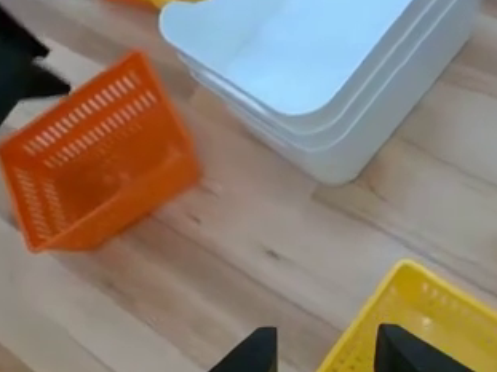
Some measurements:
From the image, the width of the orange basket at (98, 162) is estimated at 0.109 m.
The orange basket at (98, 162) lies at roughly 0.473 m from the camera.
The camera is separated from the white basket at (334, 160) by 0.370 m.
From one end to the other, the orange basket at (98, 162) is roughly 0.160 m.
